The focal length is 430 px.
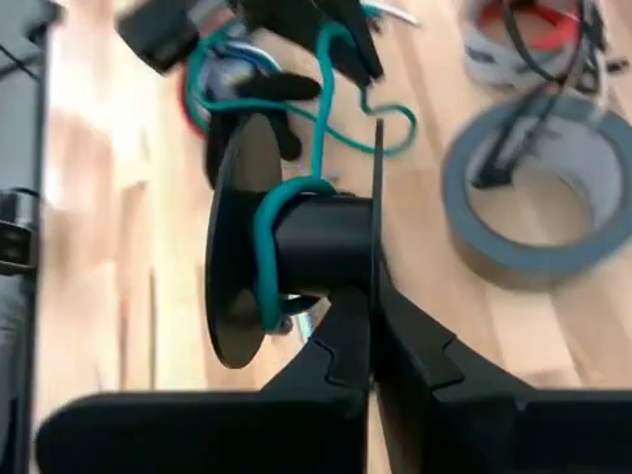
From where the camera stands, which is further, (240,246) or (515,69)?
(515,69)

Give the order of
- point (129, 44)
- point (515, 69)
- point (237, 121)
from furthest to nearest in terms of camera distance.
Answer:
1. point (237, 121)
2. point (515, 69)
3. point (129, 44)

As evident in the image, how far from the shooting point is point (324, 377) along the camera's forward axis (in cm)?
6.1

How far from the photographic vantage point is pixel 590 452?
0.035 meters

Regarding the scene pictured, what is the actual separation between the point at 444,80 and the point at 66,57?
457 mm

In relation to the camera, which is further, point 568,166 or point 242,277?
point 568,166

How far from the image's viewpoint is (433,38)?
36.0 centimetres

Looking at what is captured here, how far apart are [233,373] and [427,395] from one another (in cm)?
30.3

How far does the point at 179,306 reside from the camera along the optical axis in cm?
37.3

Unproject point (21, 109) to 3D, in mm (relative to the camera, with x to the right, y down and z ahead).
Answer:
(-1252, -541, 1815)

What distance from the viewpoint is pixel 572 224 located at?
0.286 meters

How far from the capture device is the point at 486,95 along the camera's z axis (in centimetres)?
33.0

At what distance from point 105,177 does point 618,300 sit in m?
0.458

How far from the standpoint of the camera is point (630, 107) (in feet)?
0.962

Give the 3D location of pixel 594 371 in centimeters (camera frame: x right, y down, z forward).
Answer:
(17.2, 8.4, 26.0)

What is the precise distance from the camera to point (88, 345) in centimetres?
39.5

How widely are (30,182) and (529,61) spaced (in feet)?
1.667

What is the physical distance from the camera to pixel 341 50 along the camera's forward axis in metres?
0.227

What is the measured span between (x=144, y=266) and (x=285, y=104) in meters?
0.196

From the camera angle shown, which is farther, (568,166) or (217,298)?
(568,166)

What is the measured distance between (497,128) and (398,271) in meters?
0.122

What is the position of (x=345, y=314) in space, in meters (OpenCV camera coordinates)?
(0.006, 0.015, 0.084)

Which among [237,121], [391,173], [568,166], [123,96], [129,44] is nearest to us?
[129,44]
